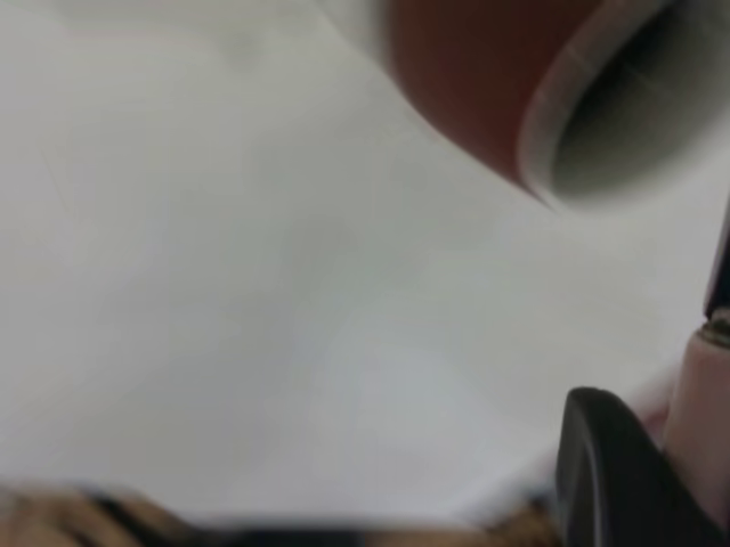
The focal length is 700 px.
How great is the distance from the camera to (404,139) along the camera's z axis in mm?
287

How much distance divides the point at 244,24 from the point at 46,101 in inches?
2.54

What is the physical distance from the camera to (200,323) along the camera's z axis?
0.30 m

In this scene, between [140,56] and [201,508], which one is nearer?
[140,56]

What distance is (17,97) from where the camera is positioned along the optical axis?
0.21 meters

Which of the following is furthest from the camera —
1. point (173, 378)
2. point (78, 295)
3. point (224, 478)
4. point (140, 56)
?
point (224, 478)

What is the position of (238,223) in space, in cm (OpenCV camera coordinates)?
(-5.3, -2.3, 27.6)

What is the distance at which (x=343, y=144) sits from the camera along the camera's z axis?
27.4cm

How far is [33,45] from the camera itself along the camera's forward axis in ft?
0.65

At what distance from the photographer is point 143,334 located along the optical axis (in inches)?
11.51

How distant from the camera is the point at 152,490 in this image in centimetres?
36.5

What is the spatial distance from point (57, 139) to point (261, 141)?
68 mm

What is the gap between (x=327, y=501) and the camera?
0.47 metres

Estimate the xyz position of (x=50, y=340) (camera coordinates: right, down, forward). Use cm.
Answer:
(-12.4, 2.3, 27.2)

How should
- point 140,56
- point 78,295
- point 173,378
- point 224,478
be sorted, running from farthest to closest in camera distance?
point 224,478, point 173,378, point 78,295, point 140,56

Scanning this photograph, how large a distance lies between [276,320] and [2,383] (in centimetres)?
11.3

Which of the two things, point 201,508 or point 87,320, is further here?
point 201,508

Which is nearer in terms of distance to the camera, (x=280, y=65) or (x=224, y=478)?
(x=280, y=65)

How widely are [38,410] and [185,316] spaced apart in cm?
7.2

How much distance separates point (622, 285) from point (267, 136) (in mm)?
278

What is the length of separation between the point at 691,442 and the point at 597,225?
0.29 m

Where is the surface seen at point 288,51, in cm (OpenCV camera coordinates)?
(-2.9, -7.8, 23.6)

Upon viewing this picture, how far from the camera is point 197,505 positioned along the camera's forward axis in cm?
39.5
